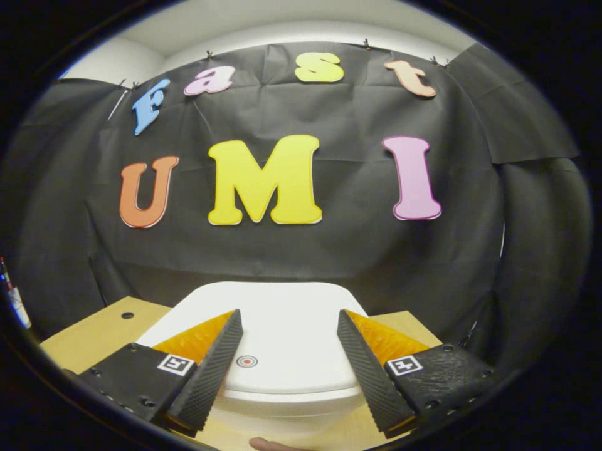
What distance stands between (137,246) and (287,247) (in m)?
0.568

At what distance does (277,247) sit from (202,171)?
1.221ft

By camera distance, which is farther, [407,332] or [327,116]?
[327,116]

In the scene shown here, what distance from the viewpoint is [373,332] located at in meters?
0.108

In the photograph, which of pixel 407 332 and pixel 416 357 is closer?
pixel 416 357

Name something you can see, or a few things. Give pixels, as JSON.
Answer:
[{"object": "flat white lid", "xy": [283, 307]}]

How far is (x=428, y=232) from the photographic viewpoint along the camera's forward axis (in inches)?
20.76

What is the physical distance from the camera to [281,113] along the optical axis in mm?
562

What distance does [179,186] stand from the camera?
1.878 ft

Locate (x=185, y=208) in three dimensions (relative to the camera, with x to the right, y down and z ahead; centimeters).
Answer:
(-37.6, -6.7, 57.3)

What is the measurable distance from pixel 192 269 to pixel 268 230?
29.5 centimetres

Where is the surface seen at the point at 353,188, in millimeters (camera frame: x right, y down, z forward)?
(149, -120, 547)

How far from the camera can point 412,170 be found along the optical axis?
0.510 meters

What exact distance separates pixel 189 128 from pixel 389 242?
0.812 metres

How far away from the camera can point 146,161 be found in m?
0.566

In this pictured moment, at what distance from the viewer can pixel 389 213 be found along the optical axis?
531 mm

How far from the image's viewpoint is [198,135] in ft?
1.870
